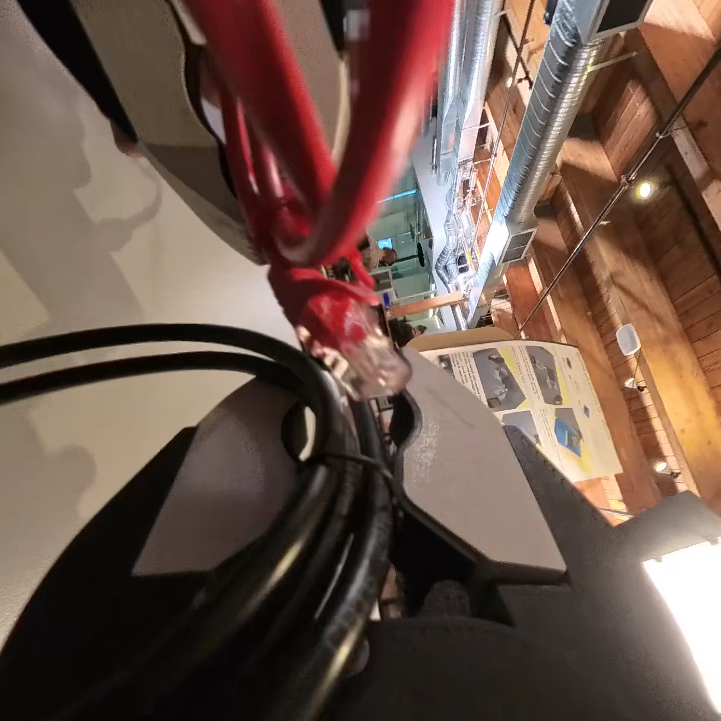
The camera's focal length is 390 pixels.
Who's closer to the camera, the spot at <635, 445> or the spot at <439, 395>?
=> spot at <439, 395>
Who's closer to the camera, the spot at <516, 505> or the spot at <88, 1>?
=> spot at <516, 505>
Who's closer to the camera, the spot at <674, 153> or the spot at <518, 90>?
=> spot at <674, 153>
